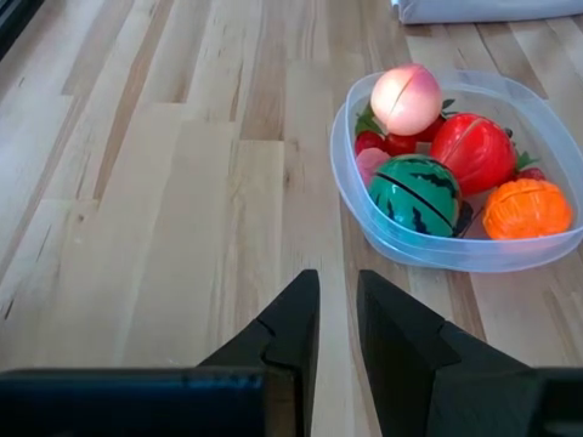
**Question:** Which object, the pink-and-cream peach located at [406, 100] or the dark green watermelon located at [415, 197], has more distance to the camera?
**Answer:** pink-and-cream peach

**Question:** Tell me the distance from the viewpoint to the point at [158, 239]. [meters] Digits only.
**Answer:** 0.278

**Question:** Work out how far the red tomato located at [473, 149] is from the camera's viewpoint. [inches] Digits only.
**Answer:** 9.8

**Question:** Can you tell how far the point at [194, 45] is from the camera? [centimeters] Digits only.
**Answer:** 41.2

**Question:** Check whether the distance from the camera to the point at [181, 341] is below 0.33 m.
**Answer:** yes

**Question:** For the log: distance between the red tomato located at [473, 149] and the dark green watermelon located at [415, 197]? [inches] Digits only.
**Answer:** 2.2

